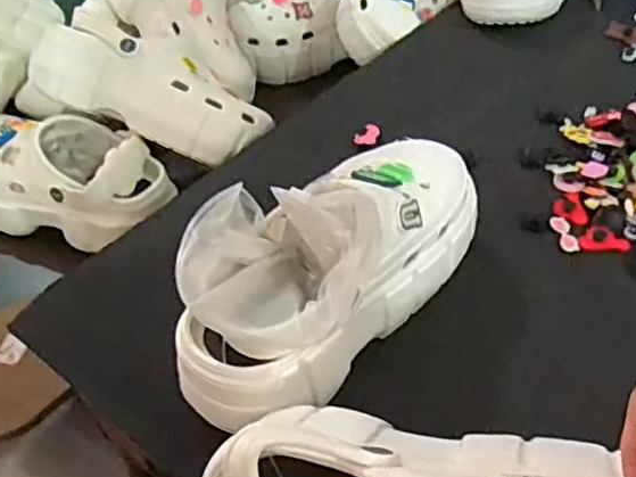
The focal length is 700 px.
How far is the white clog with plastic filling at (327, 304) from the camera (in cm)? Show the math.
Opposite edges: (177, 324), (471, 243)
True size ≈ 19.9 cm
Size in pixels = √((471 − 177)² + (324 − 243)²) = 305 px
Distance = focal length × true size ÷ size in pixels = 700 × 19.9 ÷ 305 = 45.7 cm
